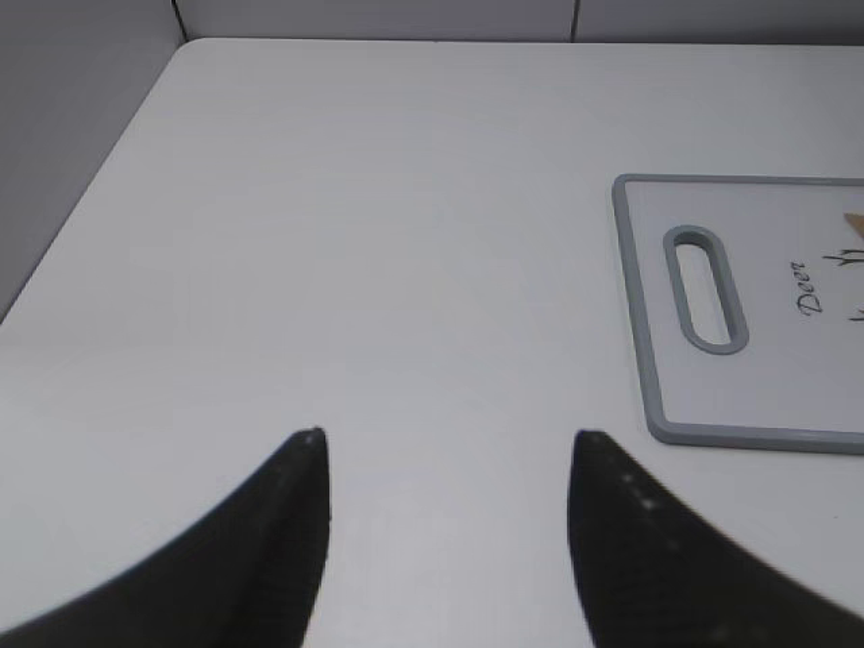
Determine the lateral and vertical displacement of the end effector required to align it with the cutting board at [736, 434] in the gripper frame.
right 6.2 inches; down 4.7 inches
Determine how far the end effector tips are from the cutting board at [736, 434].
11.4 inches
